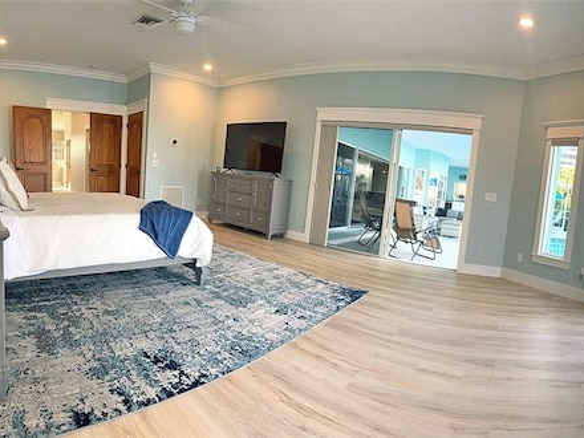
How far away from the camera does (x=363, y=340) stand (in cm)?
273

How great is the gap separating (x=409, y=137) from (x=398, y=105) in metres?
2.41

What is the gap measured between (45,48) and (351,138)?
4.89m

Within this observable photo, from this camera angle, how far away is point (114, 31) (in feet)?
17.7

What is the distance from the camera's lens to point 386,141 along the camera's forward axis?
5.71 metres

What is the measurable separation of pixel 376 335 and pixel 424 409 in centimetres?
93

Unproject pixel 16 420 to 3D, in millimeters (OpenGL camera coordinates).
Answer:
(-1119, -828, -1766)

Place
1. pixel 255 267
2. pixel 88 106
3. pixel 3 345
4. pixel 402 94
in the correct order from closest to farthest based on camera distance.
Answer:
pixel 3 345 → pixel 255 267 → pixel 402 94 → pixel 88 106

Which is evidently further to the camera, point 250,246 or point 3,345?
point 250,246

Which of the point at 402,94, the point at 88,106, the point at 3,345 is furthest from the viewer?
the point at 88,106

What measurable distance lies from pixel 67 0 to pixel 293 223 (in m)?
4.00

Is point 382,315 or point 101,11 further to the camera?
point 101,11

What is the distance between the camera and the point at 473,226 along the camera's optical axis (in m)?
5.00

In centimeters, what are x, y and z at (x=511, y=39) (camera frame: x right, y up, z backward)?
(231, 189, -389)

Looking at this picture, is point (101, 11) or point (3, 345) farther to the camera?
point (101, 11)

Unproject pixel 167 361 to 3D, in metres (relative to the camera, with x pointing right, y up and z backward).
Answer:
(-0.68, -0.80, -2.31)

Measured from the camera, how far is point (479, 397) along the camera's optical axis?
2.03m

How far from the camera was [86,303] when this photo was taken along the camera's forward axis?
3.17 metres

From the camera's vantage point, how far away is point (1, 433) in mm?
1676

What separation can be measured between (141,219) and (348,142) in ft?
12.2

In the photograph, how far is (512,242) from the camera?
479cm

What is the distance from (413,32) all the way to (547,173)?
229cm

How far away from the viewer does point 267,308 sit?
3.22 m
